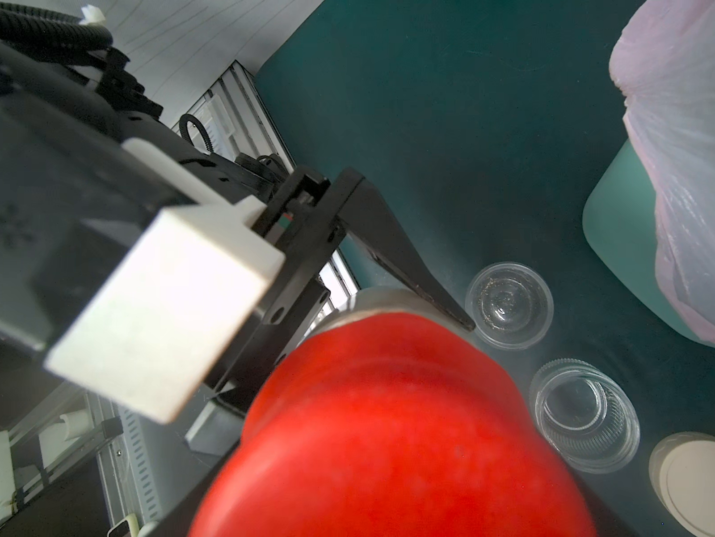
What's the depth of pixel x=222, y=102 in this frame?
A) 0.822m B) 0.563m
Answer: B
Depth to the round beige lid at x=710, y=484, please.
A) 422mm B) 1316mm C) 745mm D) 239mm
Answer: D
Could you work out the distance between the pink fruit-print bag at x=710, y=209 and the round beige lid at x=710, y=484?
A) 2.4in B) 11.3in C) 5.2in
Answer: B
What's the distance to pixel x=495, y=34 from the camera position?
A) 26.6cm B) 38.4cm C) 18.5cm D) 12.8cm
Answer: B
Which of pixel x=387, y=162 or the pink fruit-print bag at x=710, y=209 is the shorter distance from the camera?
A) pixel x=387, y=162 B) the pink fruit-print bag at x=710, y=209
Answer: B
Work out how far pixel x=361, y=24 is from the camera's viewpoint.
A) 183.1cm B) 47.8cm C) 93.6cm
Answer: B
